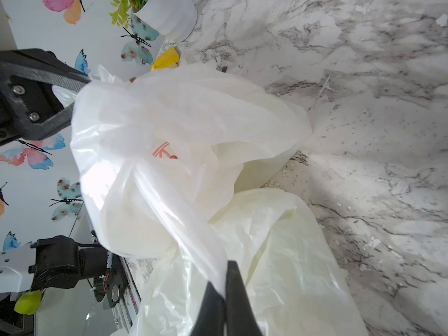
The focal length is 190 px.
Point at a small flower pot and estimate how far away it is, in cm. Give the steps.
Location: (170, 15)
Edge pixels: (143, 20), (196, 20)
Span in the image = 196 - 143 = 53 px
Physical span ~ 12.5 cm
Depth = focal length * physical span / span in the image = 190 * 12.5 / 53 = 44.8 cm
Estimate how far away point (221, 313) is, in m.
0.07
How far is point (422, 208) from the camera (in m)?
0.17
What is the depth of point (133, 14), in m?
0.54
